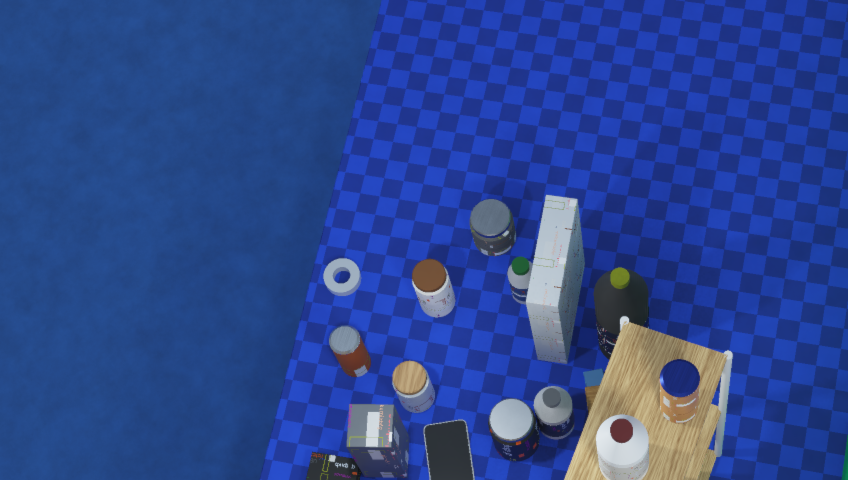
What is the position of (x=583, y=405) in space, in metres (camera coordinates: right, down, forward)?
(0.273, 0.283, 3.061)

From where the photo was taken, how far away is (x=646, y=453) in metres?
2.382

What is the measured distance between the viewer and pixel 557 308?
2.831 meters

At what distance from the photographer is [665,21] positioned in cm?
331.8

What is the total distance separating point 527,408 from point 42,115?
6.199 feet

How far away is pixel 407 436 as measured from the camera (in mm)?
3053

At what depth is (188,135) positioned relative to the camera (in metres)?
4.290

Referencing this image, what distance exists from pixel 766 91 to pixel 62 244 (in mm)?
1794

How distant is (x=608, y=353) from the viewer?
10.017 feet

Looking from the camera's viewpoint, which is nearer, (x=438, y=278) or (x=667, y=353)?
(x=667, y=353)

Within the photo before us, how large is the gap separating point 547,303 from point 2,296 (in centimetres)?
180.6

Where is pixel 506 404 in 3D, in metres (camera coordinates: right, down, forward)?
(0.136, 0.271, 2.946)

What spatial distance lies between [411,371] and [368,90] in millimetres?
610

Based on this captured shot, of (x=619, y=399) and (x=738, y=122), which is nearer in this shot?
(x=619, y=399)

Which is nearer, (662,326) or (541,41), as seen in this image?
(662,326)

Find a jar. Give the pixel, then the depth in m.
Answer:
(413, 386), 2.991 m

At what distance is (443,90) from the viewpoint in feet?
10.897

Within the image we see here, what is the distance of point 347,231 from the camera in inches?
127.48
